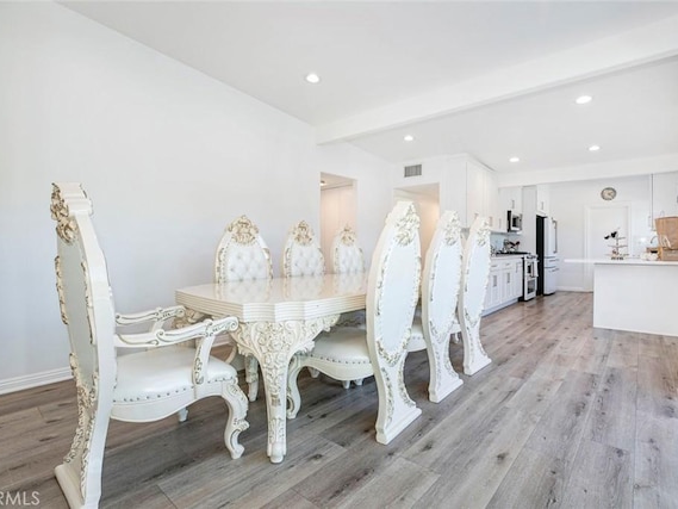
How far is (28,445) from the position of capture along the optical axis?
1731mm

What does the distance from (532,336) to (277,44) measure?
12.7ft

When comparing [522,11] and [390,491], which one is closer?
[390,491]

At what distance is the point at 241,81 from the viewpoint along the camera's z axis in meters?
3.42

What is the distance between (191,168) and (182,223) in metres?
0.52

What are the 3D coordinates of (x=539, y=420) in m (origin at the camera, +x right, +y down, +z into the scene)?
(1.14, 0.94, 1.93)

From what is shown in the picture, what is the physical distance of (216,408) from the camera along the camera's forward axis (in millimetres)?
2113

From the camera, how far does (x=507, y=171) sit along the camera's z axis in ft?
21.0

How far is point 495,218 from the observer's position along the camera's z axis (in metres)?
6.38

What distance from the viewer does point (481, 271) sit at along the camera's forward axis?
284 centimetres

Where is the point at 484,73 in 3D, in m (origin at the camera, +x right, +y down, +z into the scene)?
(1.29, -1.61, 3.04)

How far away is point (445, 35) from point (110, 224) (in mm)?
2947

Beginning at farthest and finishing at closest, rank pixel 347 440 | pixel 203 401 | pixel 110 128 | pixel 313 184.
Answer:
pixel 313 184
pixel 110 128
pixel 203 401
pixel 347 440

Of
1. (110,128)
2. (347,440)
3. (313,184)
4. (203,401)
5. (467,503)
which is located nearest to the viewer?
(467,503)

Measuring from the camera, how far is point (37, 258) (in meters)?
2.44

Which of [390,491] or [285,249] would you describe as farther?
[285,249]

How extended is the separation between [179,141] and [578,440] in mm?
3615

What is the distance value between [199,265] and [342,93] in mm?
2234

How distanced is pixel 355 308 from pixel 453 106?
2.46 meters

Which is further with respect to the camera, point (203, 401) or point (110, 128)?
point (110, 128)

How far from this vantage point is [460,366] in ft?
9.35

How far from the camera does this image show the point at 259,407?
2.15 m

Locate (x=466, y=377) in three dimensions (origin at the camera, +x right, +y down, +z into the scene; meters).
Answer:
(0.97, 0.93, 2.60)
